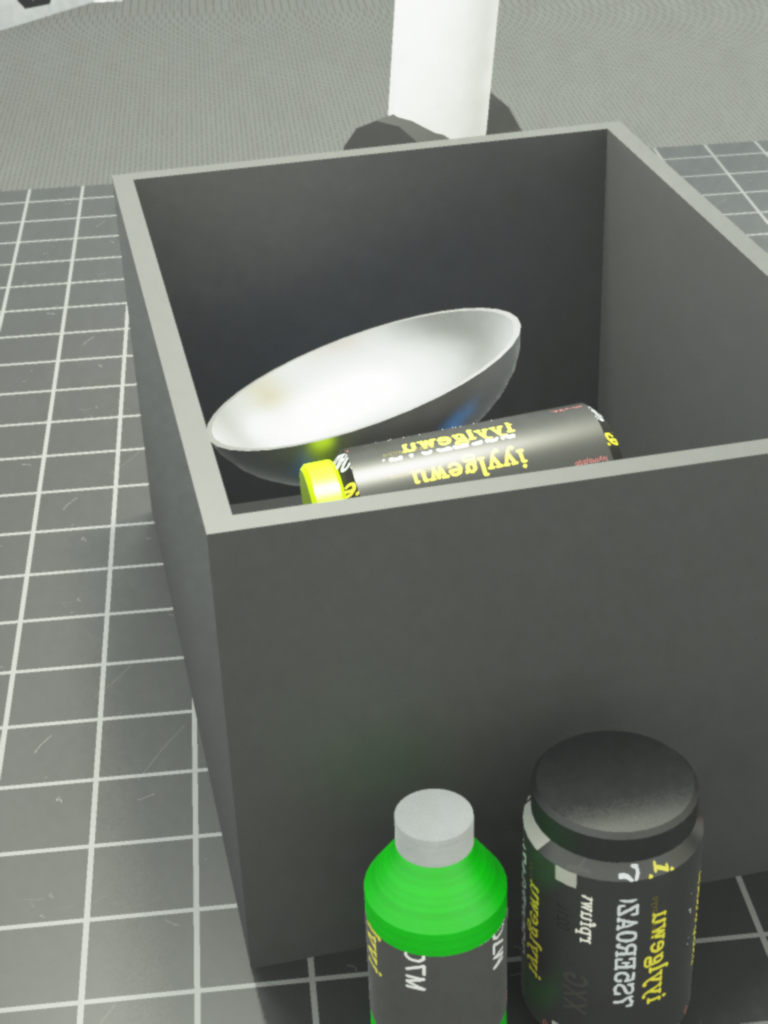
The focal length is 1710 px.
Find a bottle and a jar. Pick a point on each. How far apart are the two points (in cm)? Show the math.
Bottle: pixel (436, 919), depth ~ 64.2 cm
Jar: pixel (610, 881), depth ~ 63.8 cm
Difference across the image ~ 6.7 cm
Depth difference = 64.2 - 63.8 = 0.4 cm
Straight-line distance = sqrt(difference across the image**2 + depth difference**2) = sqrt(6.7**2 + 0.4**2) = 6.7 cm
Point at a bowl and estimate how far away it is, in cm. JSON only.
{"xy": [369, 391], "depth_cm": 92.3}
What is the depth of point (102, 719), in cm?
89.1
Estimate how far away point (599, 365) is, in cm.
108.0
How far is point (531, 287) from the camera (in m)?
1.042
